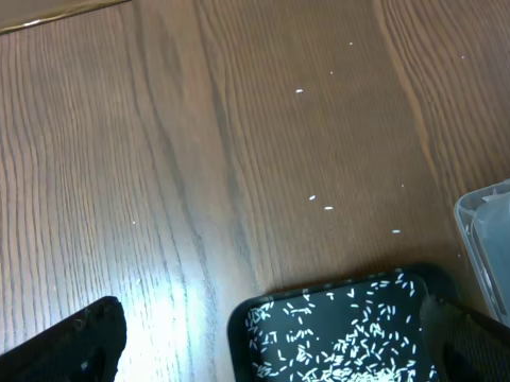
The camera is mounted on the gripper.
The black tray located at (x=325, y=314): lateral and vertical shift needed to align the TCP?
For the TCP to aim directly at the black tray, the required in-plane correction is 5.1 centimeters right and 16.5 centimeters down.
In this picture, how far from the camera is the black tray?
The camera sees the black tray at a depth of 31.1 centimeters.
